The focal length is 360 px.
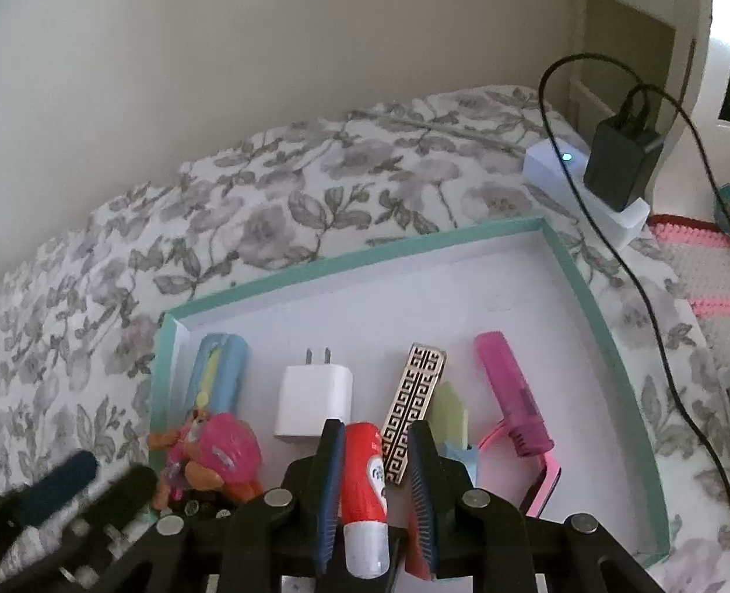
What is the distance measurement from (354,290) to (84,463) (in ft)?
0.668

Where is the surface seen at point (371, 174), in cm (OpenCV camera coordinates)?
(0.6, -11.6, 32.7)

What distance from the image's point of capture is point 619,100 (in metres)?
0.321

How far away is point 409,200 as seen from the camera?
11.61 inches

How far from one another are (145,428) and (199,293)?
12.3 centimetres

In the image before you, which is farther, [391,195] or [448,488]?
[391,195]

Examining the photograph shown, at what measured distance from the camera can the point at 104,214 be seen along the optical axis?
1.453ft

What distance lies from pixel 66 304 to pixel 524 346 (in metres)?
0.513

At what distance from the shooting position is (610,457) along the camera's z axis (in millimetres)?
154

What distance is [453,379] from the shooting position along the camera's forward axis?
0.664ft

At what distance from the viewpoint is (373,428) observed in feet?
0.541

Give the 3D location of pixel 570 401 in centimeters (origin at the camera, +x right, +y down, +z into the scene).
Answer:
(12.1, 5.9, 17.9)

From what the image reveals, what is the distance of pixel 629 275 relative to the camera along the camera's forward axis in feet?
0.654

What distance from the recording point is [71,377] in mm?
279

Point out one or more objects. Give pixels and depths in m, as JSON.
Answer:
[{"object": "white charger", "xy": [313, 398], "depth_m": 0.186}, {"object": "pink stick", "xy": [512, 392], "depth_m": 0.171}, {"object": "black plug block", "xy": [359, 586], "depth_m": 0.126}, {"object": "patterned box", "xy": [416, 410], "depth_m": 0.182}, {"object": "teal-rimmed tray", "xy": [366, 258], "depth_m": 0.239}, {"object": "white power strip", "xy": [553, 165], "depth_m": 0.256}]

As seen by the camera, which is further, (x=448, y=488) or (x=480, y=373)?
(x=480, y=373)

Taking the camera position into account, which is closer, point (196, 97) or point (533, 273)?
point (533, 273)

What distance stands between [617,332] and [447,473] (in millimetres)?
186
